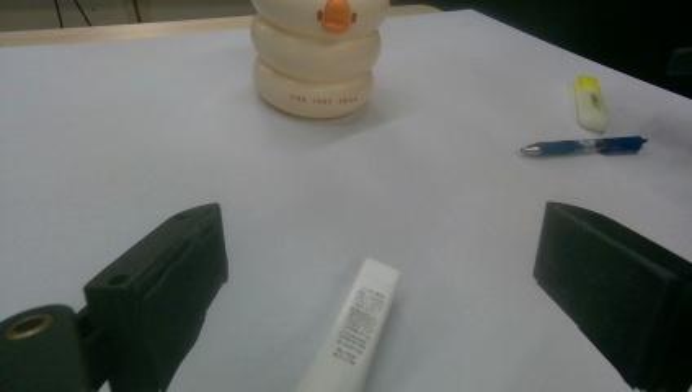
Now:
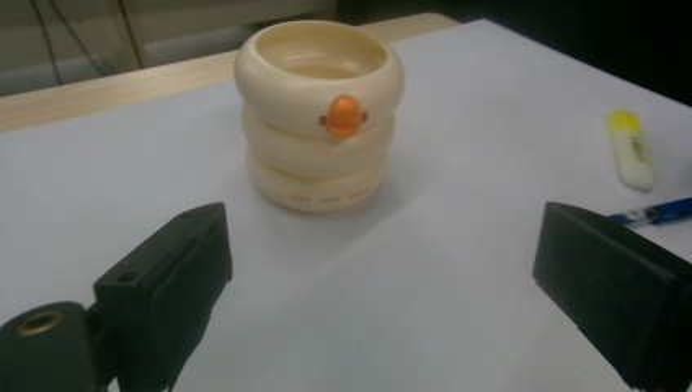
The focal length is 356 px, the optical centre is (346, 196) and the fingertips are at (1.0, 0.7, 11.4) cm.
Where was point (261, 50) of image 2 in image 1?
out of view
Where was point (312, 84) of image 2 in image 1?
out of view
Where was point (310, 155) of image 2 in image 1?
[308, 54]
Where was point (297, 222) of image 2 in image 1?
[293, 125]
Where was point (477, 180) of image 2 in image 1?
[453, 113]
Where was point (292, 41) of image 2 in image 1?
out of view
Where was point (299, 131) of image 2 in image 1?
[300, 30]
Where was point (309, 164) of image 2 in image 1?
[306, 63]
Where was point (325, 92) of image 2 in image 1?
out of view
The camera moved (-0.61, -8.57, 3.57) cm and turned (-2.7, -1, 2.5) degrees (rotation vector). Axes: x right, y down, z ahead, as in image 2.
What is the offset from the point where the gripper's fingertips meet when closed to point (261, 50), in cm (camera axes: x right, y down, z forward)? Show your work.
Match in image 1: out of view, so can't triangulate
Depth ~ 22.0 cm
Right of the camera = (x - centre x) * depth / focal length = (261 - 346) * 22.0 / 356 = -5.3 cm
Down from the camera = (y - centre y) * depth / focal length = (50 - 196) * 22.0 / 356 = -9.0 cm
From the fingertips = (right, down, depth) - fingertips = (-5.3, -9.0, 22.0) - (1.0, 0.7, 11.4) = (-6.3, -9.7, 10.6) cm
Between the fingers? no
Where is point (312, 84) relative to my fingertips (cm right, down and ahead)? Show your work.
Match in image 1: out of view, so can't triangulate
Depth ~ 18.2 cm
Right of the camera = (x - centre x) * depth / focal length = (312 - 346) * 18.2 / 356 = -1.7 cm
Down from the camera = (y - centre y) * depth / focal length = (84 - 196) * 18.2 / 356 = -5.7 cm
From the fingertips = (right, down, depth) - fingertips = (-1.7, -5.7, 18.2) - (1.0, 0.7, 11.4) = (-2.7, -6.4, 6.8) cm
Between the fingers? no
